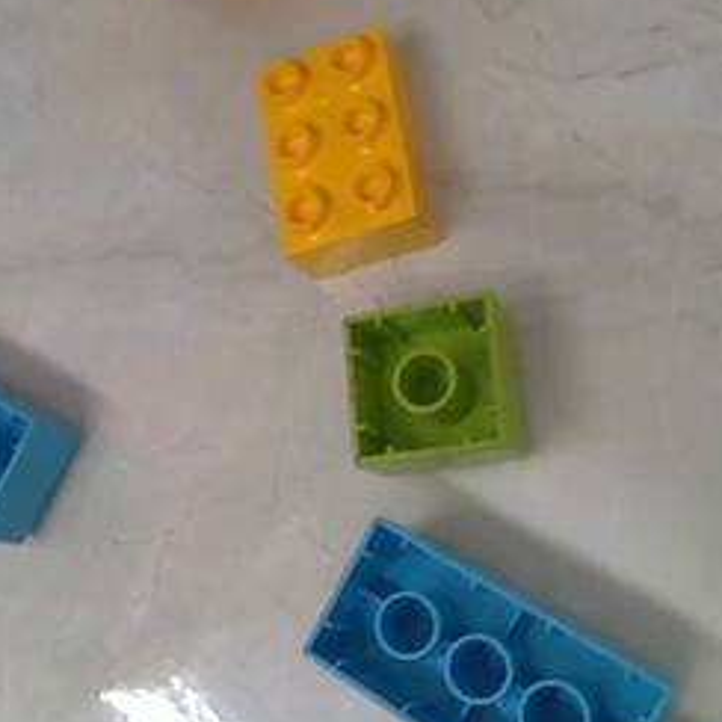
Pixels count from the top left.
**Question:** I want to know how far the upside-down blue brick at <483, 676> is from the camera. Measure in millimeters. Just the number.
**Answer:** 221

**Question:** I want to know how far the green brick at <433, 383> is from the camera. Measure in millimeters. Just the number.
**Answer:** 241

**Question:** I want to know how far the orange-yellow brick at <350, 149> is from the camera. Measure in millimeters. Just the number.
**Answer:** 257

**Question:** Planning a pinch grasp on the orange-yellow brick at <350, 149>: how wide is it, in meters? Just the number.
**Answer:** 0.033

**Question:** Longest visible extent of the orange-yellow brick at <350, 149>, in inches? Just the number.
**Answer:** 2.0

